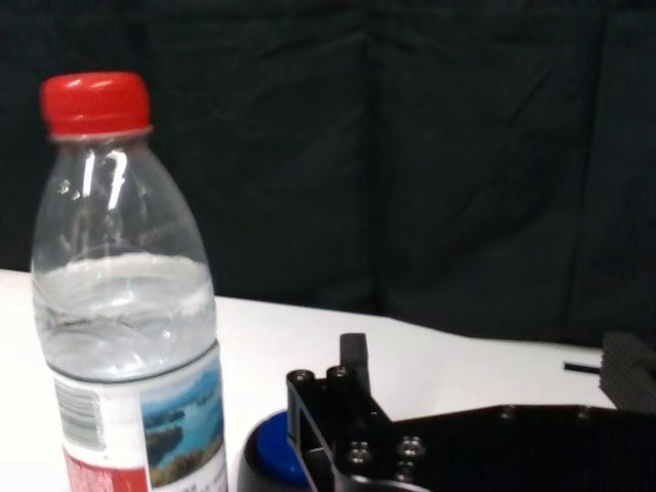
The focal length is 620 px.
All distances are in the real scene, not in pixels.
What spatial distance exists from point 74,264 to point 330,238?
0.38 meters

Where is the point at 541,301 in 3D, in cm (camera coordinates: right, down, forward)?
(16.6, 3.9, 50.7)

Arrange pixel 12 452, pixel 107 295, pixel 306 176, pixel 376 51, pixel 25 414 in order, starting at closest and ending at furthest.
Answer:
pixel 107 295 < pixel 12 452 < pixel 25 414 < pixel 376 51 < pixel 306 176

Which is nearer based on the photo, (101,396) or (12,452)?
(101,396)

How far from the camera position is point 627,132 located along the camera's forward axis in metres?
0.44

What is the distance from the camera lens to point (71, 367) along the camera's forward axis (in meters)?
0.21

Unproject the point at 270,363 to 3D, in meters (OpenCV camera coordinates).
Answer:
(-0.054, 0.087, 0.495)

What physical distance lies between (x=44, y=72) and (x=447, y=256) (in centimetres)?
39.9

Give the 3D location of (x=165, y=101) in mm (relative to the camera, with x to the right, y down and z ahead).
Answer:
(-151, -134, 548)

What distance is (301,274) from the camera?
59.8 cm

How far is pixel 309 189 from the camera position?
1.831 feet

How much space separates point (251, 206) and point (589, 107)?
11.66 inches

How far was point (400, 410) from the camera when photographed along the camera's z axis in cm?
42.9

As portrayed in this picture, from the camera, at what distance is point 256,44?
0.51m

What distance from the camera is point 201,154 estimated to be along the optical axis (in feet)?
1.84

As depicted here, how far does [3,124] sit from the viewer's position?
0.60 meters

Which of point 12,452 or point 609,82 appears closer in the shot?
point 12,452

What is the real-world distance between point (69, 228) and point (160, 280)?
34 mm

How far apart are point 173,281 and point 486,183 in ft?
1.07

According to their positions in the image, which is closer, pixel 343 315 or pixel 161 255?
pixel 161 255

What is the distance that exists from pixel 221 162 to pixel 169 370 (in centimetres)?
36.6

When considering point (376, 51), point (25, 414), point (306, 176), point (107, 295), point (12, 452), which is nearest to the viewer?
point (107, 295)

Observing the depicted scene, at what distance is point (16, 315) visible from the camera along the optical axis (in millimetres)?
583
